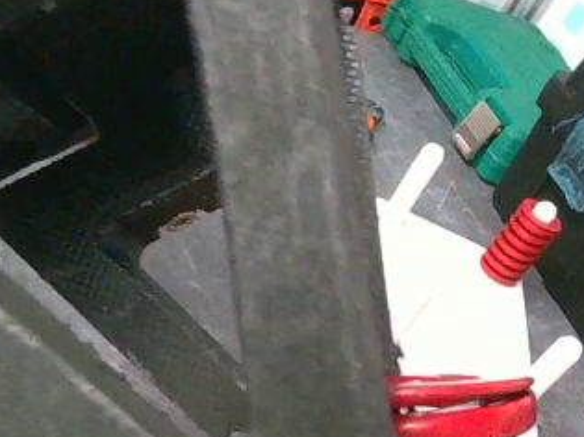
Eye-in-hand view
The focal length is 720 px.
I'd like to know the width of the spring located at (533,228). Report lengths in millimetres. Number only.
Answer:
28
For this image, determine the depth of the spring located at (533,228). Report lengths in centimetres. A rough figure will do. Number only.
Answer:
44
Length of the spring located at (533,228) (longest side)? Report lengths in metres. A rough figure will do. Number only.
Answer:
0.06
